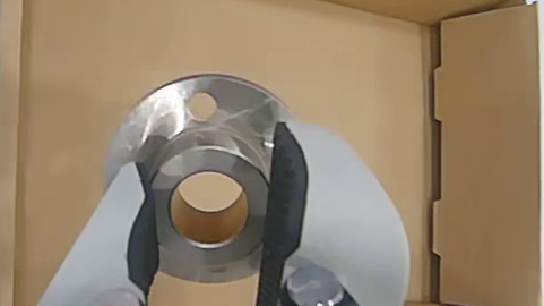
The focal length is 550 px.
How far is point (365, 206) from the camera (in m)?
0.097
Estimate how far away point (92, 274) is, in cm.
9.3
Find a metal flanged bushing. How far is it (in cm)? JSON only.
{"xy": [199, 125], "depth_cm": 11.9}
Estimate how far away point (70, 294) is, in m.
0.090
